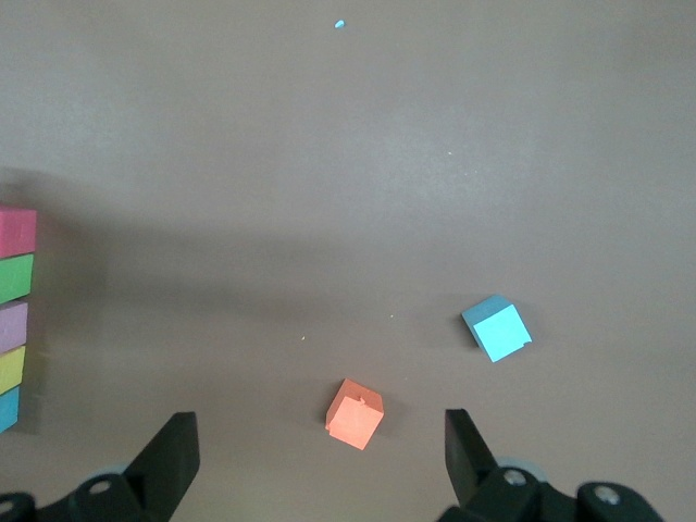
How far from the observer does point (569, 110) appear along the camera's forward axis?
55.8 centimetres

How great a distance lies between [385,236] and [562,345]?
0.305 metres

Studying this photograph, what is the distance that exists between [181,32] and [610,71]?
1.859 feet

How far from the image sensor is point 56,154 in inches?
22.45

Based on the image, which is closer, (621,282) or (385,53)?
(385,53)

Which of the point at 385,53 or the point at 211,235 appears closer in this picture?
the point at 385,53

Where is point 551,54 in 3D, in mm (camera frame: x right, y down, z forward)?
(264, -273, 547)

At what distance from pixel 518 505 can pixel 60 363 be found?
0.709m

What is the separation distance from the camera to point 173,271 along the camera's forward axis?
595 millimetres

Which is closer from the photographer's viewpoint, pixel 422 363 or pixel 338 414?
pixel 338 414

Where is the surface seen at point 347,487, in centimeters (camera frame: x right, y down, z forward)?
(-0.5, 34.9, 64.9)

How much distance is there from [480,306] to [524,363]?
117 mm

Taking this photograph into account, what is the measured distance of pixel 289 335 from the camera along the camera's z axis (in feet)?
2.000

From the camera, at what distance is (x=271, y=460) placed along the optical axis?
0.642 m

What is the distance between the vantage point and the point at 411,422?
63.1 cm

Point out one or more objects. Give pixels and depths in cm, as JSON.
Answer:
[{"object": "loose orange block", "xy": [356, 414], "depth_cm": 56.6}]

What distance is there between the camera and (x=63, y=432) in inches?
25.02

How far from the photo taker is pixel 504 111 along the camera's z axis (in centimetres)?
55.9
